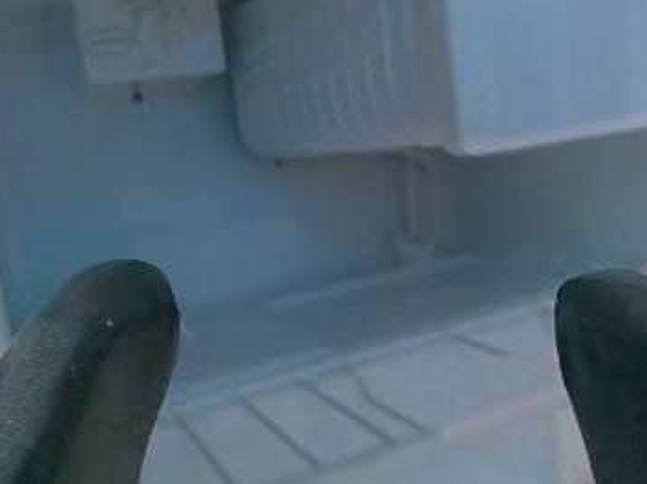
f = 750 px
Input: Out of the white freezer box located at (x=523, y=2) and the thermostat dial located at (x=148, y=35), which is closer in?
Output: The white freezer box
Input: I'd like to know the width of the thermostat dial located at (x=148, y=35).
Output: 3.2 centimeters
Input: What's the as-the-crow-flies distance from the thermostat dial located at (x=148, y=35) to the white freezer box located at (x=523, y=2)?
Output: 22.4 centimeters
